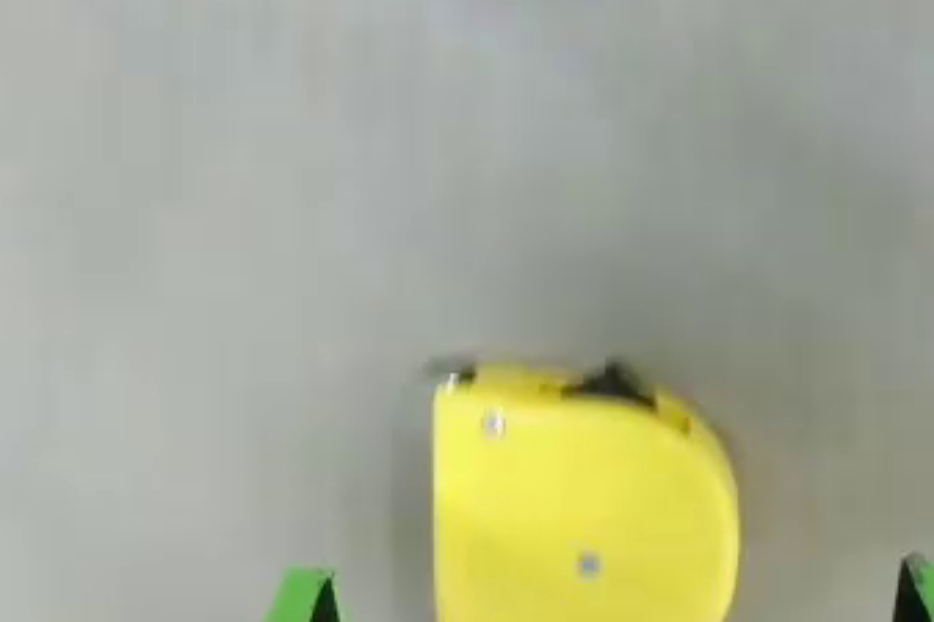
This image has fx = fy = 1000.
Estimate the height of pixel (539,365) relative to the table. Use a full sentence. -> Pixel (539,365) is 0.0 cm above the table.
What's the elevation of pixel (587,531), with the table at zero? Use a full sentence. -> Pixel (587,531) is 2.2 cm above the table.
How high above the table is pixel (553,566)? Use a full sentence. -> Pixel (553,566) is 2.3 cm above the table.
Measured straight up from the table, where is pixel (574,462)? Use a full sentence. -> Pixel (574,462) is 2.2 cm above the table.
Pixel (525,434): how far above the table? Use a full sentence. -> Relative to the table, the height of pixel (525,434) is 2.1 cm.
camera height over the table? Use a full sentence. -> The camera is 18.4 cm above the table.
